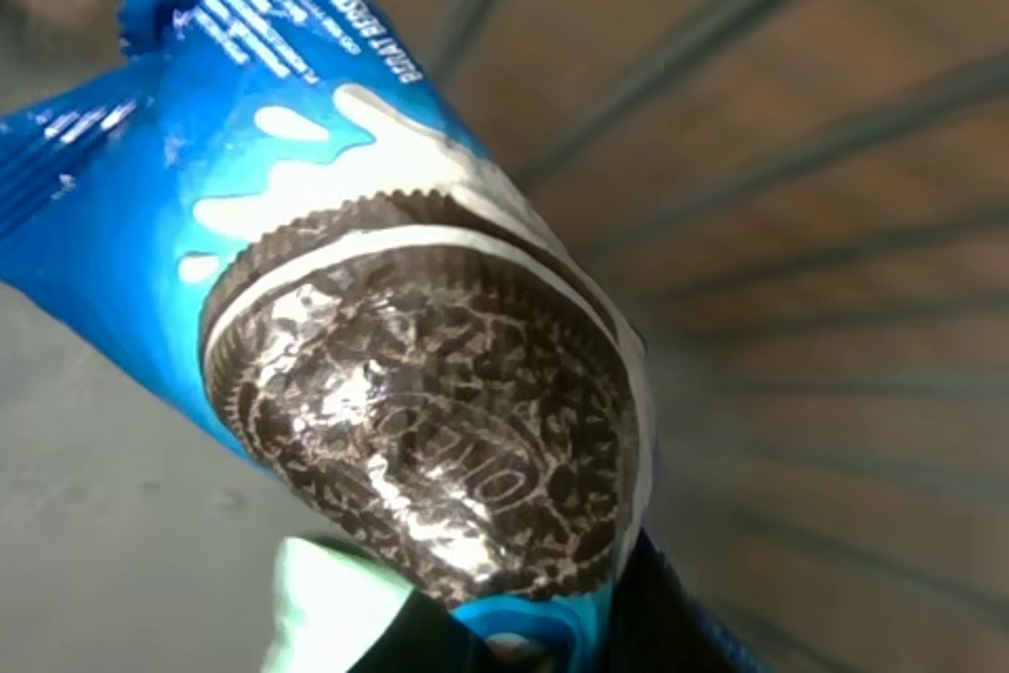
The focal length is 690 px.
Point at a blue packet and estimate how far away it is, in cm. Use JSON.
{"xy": [246, 207], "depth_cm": 7.5}
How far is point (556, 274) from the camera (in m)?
0.080
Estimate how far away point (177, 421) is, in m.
0.228
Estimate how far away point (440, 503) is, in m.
0.069
